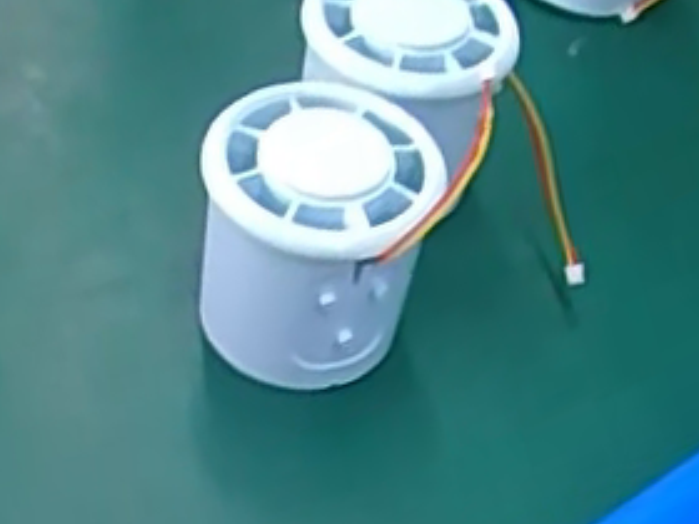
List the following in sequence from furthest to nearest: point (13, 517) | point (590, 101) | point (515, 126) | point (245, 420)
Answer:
point (590, 101) → point (515, 126) → point (245, 420) → point (13, 517)

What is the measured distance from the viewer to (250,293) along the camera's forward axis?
1.145 ft

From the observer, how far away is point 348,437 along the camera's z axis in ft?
1.185

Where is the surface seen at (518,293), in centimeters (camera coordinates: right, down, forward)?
(4.5, 0.8, 39.1)

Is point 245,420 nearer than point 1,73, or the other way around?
point 245,420

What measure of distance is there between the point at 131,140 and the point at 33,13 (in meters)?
0.065

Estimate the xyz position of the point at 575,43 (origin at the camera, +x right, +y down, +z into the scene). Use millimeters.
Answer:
(75, -73, 483)

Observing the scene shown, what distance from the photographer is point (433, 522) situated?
1.117 ft

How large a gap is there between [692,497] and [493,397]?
0.062 meters

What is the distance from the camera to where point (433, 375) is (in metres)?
0.374

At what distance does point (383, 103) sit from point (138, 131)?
0.095 metres

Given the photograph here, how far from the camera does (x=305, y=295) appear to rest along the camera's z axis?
33.9 centimetres

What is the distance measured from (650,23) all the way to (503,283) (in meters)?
0.145

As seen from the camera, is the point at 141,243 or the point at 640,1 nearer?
the point at 141,243

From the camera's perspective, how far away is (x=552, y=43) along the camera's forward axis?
481 millimetres

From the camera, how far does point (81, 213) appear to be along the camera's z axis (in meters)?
0.395

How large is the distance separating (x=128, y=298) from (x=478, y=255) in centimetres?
9.5

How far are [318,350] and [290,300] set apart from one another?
0.018 m

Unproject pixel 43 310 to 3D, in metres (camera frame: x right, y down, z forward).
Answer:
(-0.080, 0.013, 0.373)

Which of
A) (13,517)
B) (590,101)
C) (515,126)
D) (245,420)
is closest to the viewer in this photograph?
(13,517)

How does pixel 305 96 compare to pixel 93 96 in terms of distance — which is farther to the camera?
pixel 93 96

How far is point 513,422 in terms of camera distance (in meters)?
0.364

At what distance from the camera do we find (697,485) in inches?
12.84
